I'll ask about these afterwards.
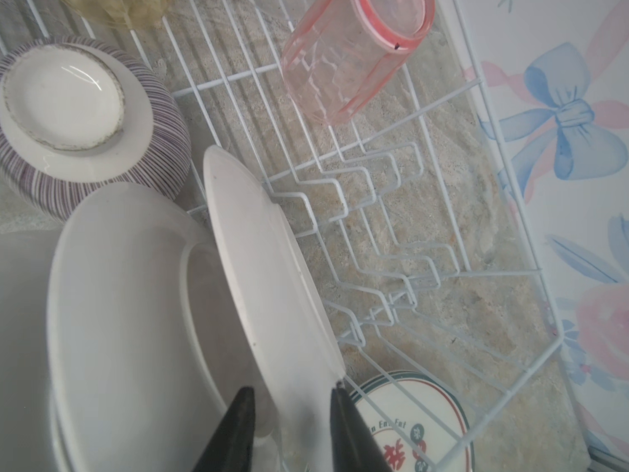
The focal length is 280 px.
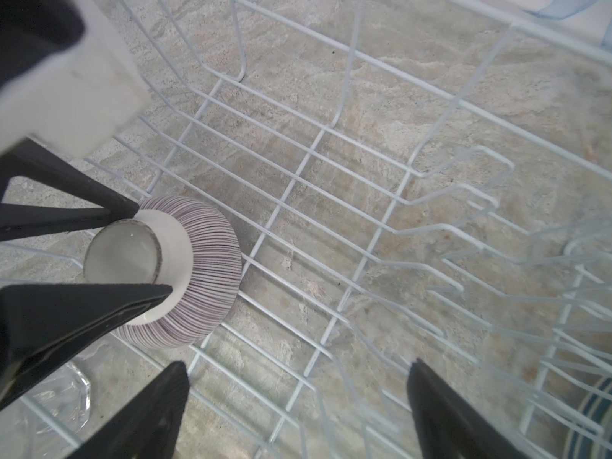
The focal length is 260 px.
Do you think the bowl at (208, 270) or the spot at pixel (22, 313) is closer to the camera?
That's the spot at pixel (22, 313).
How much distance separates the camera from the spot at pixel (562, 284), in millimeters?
Approximately 222mm.
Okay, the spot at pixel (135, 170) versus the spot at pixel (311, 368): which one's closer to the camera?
Closer: the spot at pixel (311, 368)
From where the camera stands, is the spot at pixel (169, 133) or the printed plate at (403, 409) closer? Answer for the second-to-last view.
That would be the spot at pixel (169, 133).
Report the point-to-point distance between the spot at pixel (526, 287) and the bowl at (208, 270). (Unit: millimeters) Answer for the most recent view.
Around 258mm, point to point.
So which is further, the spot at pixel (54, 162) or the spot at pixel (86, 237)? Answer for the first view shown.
The spot at pixel (54, 162).
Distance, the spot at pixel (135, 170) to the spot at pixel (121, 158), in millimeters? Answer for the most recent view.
About 21mm.
